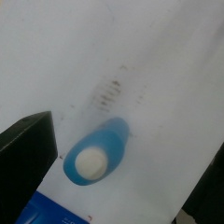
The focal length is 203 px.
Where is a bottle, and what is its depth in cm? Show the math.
Position in the image: (96, 153)
Edges: (86, 136), (112, 170)
Size in pixels = √((112 − 86)² + (170 − 136)²) = 43 px
Actual size ≈ 4.7 cm
Distance = focal length × actual size ÷ size in pixels = 203 × 4.7 ÷ 43 = 22.2 cm
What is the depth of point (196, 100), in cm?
39.1
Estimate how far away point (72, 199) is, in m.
0.403
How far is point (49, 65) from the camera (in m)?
0.386
